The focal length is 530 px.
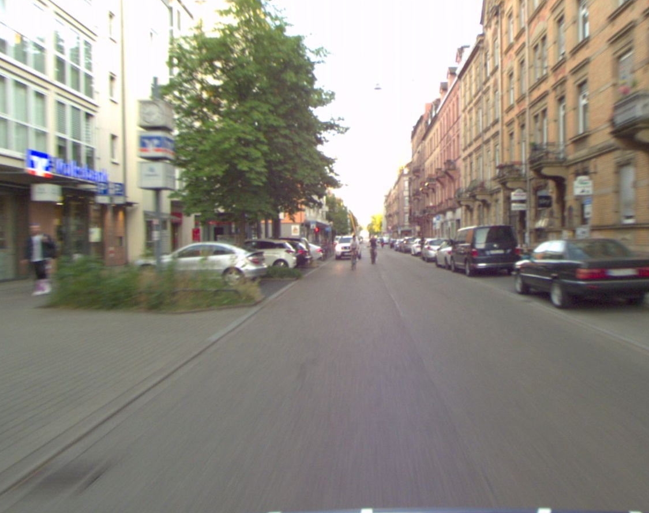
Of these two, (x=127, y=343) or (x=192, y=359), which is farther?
(x=127, y=343)

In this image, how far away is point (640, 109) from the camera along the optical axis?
13.7m

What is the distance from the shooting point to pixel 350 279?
66.6 feet

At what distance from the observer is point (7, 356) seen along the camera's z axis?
768 centimetres

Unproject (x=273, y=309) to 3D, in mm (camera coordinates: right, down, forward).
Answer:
(-1126, 1259, 12667)

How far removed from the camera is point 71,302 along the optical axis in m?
11.4

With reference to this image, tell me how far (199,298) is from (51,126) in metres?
10.8

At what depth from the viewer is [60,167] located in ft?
57.3

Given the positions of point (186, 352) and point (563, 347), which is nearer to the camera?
point (563, 347)

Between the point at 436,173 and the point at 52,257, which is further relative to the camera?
the point at 436,173

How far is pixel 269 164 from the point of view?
2158 cm

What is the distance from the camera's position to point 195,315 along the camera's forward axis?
11343 millimetres

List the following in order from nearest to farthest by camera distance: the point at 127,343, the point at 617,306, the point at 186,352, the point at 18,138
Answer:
the point at 186,352, the point at 127,343, the point at 617,306, the point at 18,138

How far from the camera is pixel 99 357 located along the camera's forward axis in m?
7.71

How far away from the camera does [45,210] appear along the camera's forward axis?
18.3 m

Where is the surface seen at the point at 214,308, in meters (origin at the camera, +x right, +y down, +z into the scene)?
(-2.33, 1.13, 11.77)

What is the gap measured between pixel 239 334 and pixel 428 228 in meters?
64.9

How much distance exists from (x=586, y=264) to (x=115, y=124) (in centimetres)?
2146

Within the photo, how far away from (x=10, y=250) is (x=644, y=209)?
20276 millimetres

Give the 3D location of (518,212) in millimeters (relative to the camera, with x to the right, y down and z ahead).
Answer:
(10992, -2433, 28449)

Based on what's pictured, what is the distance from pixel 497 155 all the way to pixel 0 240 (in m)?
27.7

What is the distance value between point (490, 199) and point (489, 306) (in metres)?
24.6

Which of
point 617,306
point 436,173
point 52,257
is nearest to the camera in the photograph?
point 617,306
